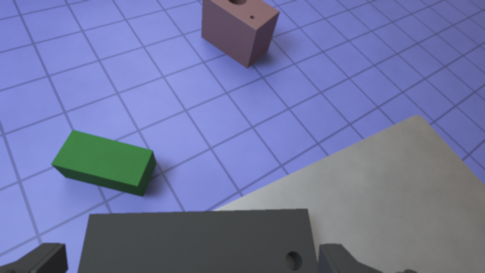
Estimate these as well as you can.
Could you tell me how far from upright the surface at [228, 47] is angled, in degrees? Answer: Roughly 0 deg.
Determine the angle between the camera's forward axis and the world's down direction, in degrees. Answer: Roughly 31 deg.
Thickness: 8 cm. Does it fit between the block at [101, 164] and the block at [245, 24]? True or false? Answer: True.
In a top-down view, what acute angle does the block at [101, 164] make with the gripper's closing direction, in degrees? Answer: Roughly 12 deg.
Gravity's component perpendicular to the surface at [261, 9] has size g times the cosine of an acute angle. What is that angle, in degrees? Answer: Roughly 0 deg.
